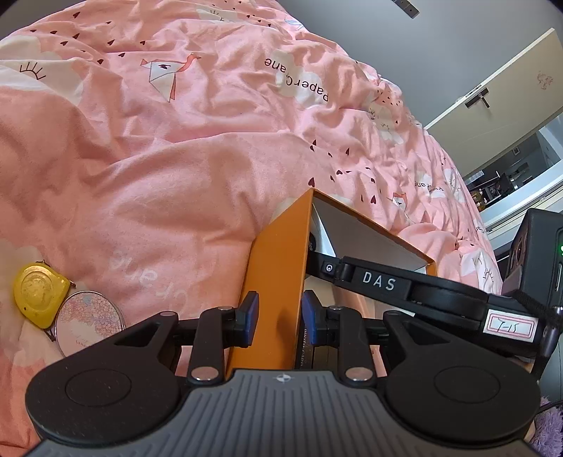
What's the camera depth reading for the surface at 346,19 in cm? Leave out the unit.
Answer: 133.2
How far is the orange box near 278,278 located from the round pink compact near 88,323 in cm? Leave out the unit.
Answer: 17.1
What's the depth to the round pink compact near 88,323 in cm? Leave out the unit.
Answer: 16.9
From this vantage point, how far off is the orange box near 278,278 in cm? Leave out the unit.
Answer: 20.4
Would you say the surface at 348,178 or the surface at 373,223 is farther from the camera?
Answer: surface at 348,178
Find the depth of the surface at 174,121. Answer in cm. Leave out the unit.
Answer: 27.5
